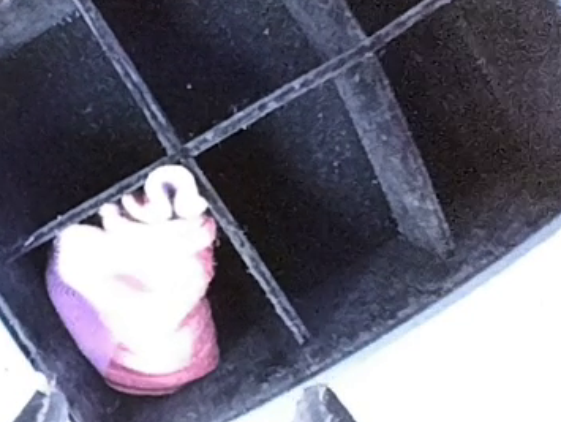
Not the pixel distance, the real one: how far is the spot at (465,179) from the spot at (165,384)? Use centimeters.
roughly 16.6 cm
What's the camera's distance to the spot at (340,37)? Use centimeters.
About 19.7 cm from the camera.
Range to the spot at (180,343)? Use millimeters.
Roughly 201 mm.
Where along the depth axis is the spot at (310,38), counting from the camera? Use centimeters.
I'd estimate 23.1 cm.
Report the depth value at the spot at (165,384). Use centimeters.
Looks like 20.4 cm.
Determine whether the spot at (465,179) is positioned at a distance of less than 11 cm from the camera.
no
